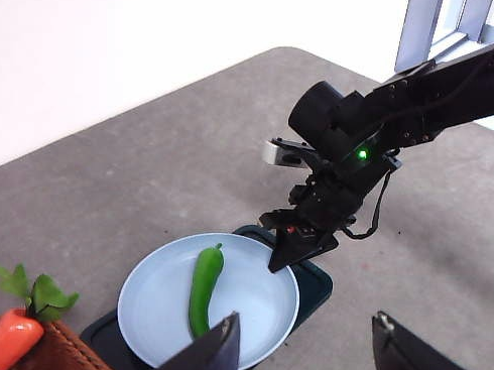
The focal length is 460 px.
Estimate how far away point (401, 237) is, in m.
0.650
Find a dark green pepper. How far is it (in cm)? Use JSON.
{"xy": [210, 264], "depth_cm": 55.4}
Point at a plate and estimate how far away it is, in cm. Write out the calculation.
Position in the image: (155, 290)
Opposite edges: (119, 296), (297, 304)
Size in the image = sqrt((297 - 119)^2 + (304 - 296)^2) = 178 px
Real size ≈ 20.0 cm
Depth = focal length * real size / size in the image = 460 * 20.0 / 178 = 51.7 cm
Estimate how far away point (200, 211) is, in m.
0.655
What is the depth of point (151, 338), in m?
0.500
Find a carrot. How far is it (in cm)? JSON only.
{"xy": [14, 335], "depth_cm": 40.9}
